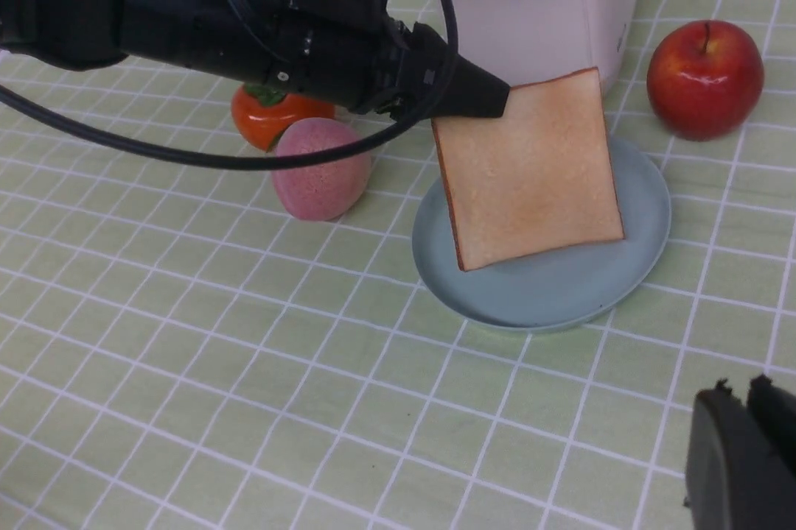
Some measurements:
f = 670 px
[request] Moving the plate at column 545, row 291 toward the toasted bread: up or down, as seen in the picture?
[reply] Up.
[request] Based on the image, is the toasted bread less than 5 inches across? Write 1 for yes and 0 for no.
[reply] 1
